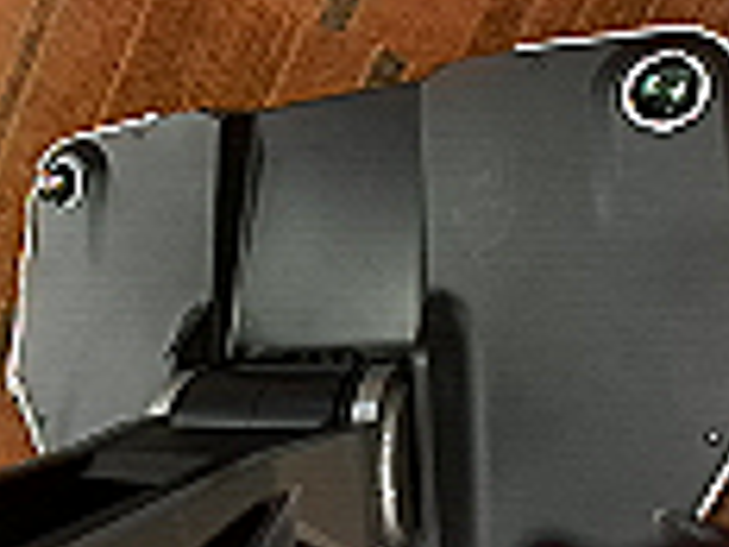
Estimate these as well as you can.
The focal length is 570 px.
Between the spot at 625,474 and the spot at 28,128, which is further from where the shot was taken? The spot at 28,128.
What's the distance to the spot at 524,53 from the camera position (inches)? Roughly 16.5 in.
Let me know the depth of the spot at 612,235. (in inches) Roughly 15.0 in.
